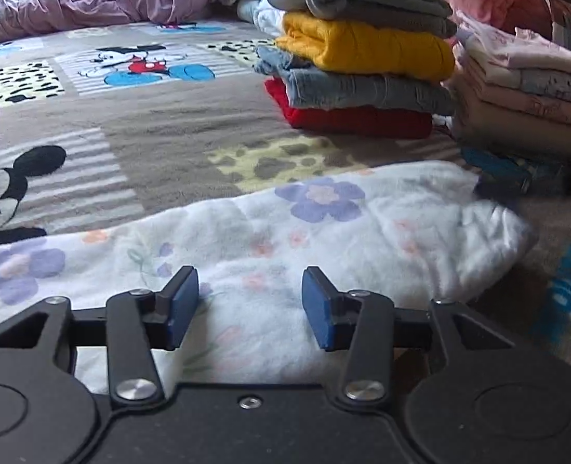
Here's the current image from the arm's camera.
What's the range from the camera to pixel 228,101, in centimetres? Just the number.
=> 47.3
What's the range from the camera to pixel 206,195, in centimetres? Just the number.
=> 29.9
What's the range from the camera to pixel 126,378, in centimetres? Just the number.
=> 6.4
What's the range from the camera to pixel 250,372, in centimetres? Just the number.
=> 12.1
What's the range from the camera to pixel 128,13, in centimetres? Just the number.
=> 103.3
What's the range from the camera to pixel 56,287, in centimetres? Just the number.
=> 15.4
